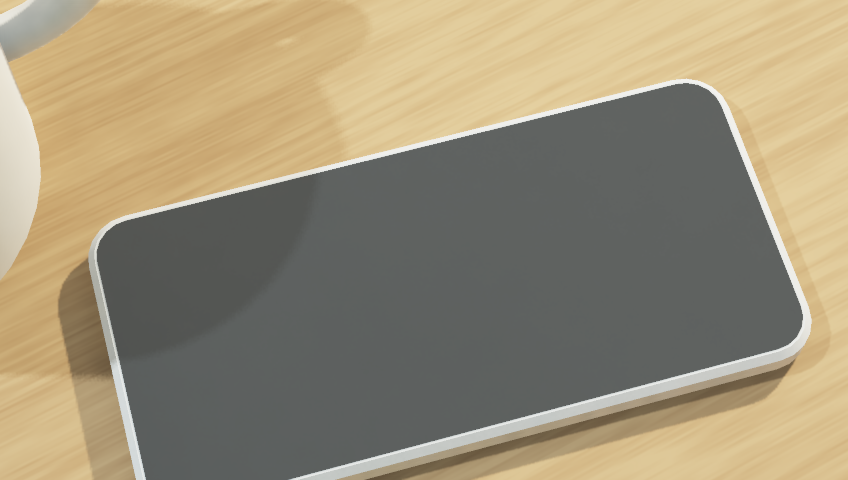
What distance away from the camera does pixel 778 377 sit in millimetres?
383

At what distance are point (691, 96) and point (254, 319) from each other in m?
0.107

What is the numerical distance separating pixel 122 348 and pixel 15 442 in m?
0.029

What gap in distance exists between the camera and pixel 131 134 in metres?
0.408

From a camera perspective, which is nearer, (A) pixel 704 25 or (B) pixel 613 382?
(B) pixel 613 382

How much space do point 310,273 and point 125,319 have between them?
0.039m

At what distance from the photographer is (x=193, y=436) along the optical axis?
370 mm

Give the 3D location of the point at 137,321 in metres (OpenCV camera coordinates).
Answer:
(-0.059, 0.017, 0.380)

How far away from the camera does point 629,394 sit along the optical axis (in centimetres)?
37.4

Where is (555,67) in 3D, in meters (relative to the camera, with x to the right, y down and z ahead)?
(0.030, -0.039, 0.415)

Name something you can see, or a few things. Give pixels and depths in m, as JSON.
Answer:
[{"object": "phone", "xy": [447, 293], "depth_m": 0.383}]

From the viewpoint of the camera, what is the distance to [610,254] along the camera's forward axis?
0.386m

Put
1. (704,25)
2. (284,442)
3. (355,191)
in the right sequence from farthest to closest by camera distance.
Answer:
(704,25), (355,191), (284,442)

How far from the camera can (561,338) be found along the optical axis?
378mm

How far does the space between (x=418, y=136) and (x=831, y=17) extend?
3.90 inches

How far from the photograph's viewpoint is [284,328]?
38.0 centimetres

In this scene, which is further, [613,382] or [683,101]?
[683,101]

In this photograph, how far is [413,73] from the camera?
415 millimetres
